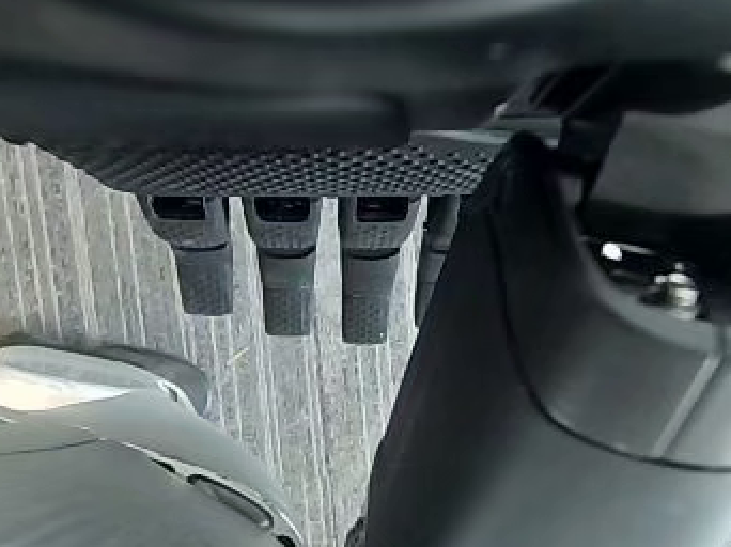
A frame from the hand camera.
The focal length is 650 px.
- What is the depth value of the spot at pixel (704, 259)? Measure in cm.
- 6.4 centimeters.
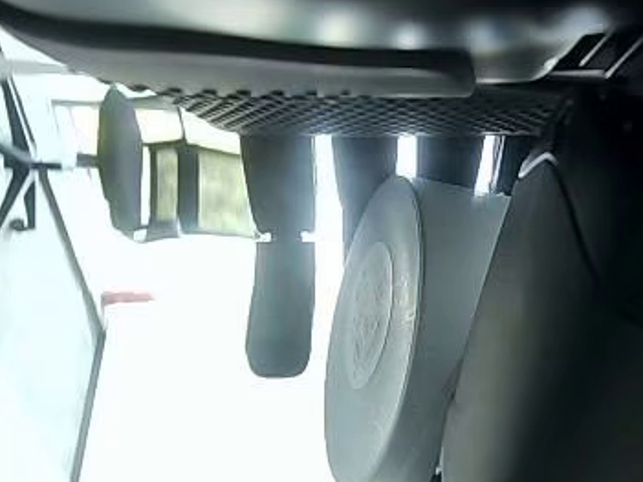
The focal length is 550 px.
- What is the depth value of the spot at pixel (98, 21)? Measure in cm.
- 5.8 centimeters.
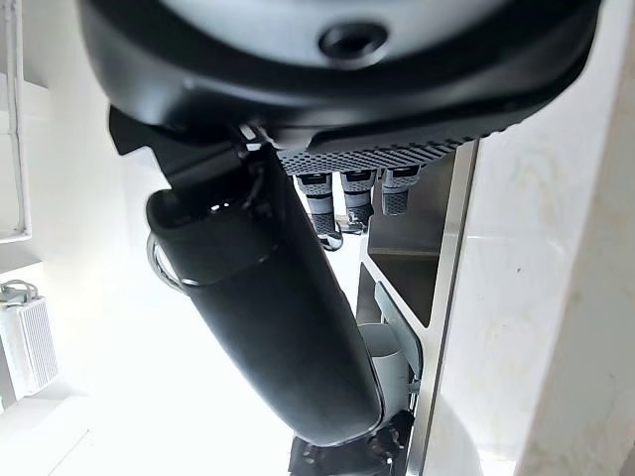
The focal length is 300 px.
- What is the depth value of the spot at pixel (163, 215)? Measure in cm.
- 6.0 centimeters.
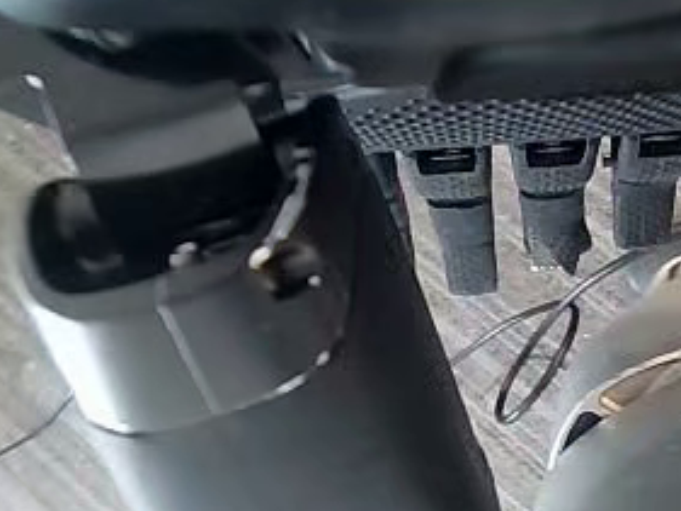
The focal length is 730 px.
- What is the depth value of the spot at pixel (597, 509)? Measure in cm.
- 10.0 centimeters.
